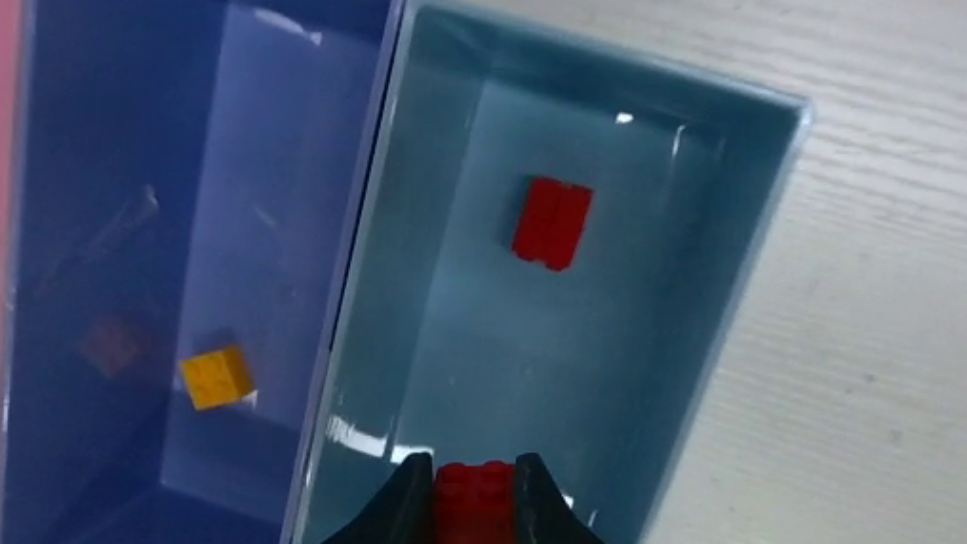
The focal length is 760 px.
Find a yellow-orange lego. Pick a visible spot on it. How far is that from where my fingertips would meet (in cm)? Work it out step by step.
Where the fingertips would meet: at (477, 470), depth ≈ 14.9 cm
Yellow-orange lego: at (216, 377), depth ≈ 22.6 cm
Forward = object depth - fingertip depth = 22.6 - 14.9 = 7.7 cm
Right of the fingertips ≈ -8.2 cm
Down from the fingertips ≈ -1.8 cm
Total distance = sqrt(forward^2 + right^2 + down^2) = sqrt(7.7^2 + (-8.2)^2 + (-1.8)^2) = 11.4 cm
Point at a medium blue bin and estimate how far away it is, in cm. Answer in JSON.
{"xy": [473, 356], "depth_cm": 22.1}
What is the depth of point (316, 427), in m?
0.16
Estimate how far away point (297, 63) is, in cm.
20.6
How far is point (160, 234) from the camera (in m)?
0.21
